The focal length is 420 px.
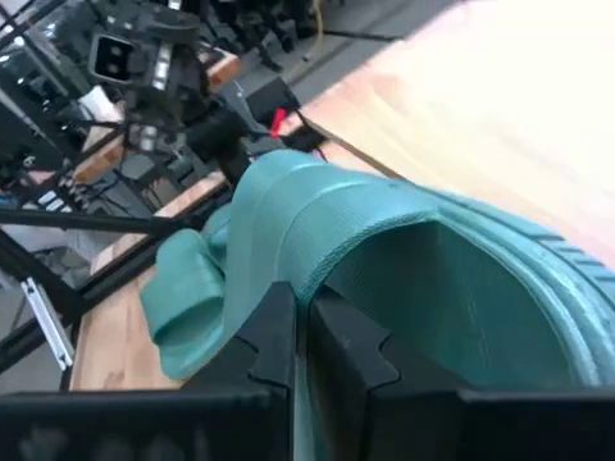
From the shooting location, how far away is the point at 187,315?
452 mm

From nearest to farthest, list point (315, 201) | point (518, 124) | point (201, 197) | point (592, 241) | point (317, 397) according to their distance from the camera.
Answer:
point (317, 397) < point (315, 201) < point (592, 241) < point (518, 124) < point (201, 197)

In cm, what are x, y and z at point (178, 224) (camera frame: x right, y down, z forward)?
(-20.8, -0.9, 65.8)

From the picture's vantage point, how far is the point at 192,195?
75.6 cm

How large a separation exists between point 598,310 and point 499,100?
0.687 ft

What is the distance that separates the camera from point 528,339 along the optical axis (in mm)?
105

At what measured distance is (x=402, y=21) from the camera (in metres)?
3.179

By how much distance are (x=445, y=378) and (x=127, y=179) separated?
1734 millimetres

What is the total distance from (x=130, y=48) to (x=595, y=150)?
0.409m

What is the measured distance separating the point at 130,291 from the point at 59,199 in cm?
119.7

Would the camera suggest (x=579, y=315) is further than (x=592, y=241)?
No

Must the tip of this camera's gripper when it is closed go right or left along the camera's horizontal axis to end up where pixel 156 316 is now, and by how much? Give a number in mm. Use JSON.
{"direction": "left", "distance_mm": 170}

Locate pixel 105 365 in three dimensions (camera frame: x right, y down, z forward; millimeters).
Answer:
(-268, 180, 531)

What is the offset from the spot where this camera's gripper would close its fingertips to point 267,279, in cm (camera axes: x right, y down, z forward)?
(-1.2, -0.4, 0.9)

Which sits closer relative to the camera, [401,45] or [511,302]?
[511,302]

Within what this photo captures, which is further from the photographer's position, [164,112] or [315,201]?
[164,112]

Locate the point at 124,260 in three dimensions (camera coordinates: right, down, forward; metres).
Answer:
(-0.315, 0.052, 0.694)

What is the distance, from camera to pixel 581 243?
0.576 feet

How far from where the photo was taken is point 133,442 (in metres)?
0.034

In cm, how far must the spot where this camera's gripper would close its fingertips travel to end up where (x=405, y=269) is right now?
3.5

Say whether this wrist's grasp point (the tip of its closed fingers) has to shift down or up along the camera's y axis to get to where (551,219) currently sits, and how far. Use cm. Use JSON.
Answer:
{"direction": "up", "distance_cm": 2.2}

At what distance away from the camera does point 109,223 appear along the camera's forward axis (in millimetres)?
615

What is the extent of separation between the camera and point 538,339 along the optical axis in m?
0.103

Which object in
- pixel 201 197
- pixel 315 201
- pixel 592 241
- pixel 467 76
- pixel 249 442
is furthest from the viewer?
pixel 201 197

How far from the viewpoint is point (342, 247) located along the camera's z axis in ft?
0.314

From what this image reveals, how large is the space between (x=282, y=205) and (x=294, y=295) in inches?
1.65

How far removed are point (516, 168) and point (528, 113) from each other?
0.158 feet
